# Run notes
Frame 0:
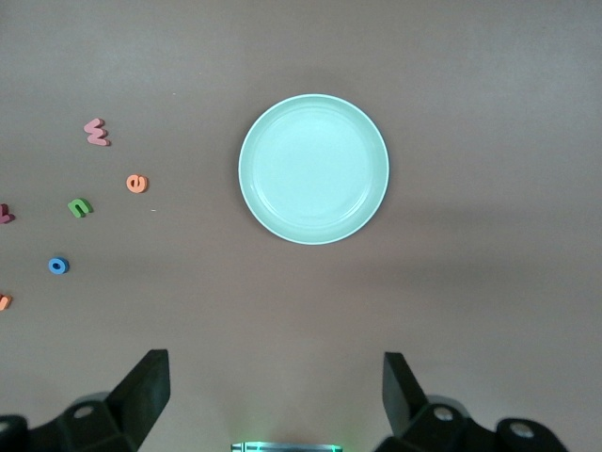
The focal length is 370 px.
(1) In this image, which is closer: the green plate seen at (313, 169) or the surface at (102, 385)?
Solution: the green plate seen at (313, 169)
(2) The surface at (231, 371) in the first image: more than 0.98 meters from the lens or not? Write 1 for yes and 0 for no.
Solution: 0
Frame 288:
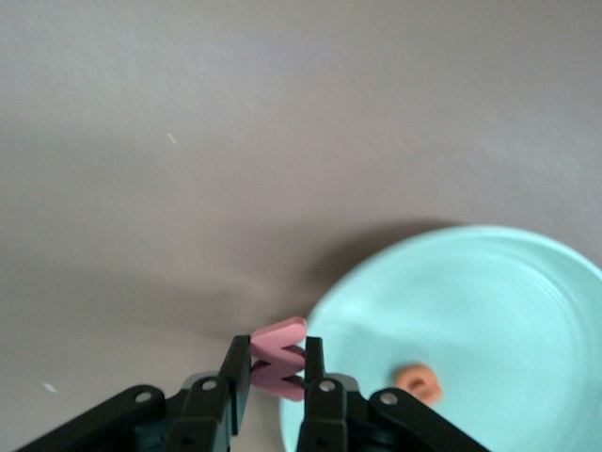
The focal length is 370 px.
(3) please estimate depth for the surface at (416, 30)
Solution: 0.184 meters
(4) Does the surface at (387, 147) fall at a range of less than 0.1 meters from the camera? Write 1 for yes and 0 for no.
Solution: 0
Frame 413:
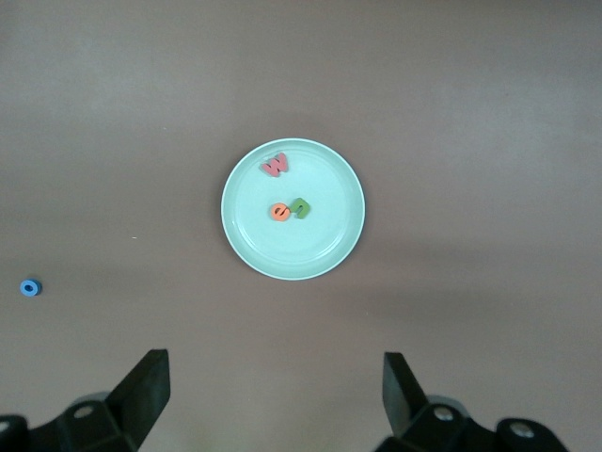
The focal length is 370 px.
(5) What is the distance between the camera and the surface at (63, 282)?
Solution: 0.537 meters
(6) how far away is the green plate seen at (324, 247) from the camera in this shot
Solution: 0.533 meters
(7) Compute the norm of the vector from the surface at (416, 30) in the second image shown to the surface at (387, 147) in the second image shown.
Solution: 0.060 meters
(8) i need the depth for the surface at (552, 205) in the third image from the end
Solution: 0.513 meters
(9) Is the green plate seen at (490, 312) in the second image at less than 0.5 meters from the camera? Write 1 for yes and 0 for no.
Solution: 1
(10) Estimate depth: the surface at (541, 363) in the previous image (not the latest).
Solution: 0.211 meters
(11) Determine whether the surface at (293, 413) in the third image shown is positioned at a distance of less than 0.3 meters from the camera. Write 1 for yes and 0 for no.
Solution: 0
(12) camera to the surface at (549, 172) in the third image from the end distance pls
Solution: 0.501 meters
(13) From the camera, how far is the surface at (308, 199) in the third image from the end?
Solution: 0.510 meters
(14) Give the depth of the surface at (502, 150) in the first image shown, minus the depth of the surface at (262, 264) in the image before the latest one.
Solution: 0.291 meters
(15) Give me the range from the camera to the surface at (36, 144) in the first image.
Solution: 0.495 meters
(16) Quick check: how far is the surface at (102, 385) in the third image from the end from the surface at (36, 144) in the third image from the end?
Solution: 0.395 meters
